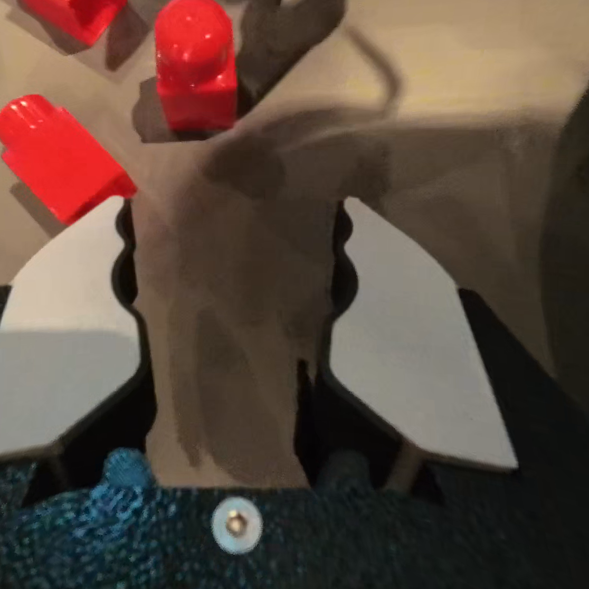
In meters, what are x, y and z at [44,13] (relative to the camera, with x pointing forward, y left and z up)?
(0.168, 0.118, 0.133)

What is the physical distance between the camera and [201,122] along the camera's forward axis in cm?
17.7

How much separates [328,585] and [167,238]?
6.20 inches

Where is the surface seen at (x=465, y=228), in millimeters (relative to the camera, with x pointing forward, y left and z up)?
(209, -77, 34)

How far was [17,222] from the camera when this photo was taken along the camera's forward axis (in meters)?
0.173

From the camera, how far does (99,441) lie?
6.8 centimetres

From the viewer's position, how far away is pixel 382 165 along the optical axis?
0.665ft

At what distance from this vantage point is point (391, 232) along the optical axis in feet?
0.370

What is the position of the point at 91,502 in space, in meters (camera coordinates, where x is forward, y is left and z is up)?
(0.053, 0.025, -0.025)

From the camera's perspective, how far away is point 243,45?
19.2 cm

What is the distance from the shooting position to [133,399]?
7.1 centimetres

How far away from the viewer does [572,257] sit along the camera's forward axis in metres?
0.217

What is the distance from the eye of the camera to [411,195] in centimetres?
20.5

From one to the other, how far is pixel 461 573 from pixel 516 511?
15 millimetres
